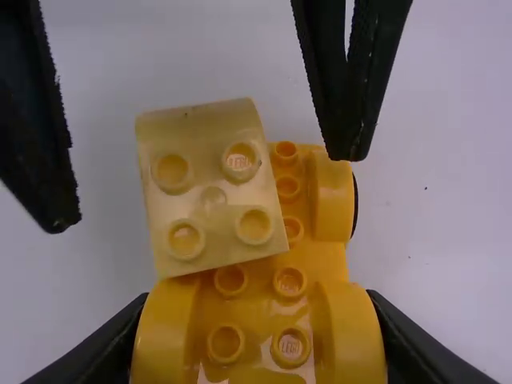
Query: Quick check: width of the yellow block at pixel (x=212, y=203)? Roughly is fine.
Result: About 3 cm, judging by the image.
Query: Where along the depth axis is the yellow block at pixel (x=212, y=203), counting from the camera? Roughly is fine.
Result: That's 8 cm.
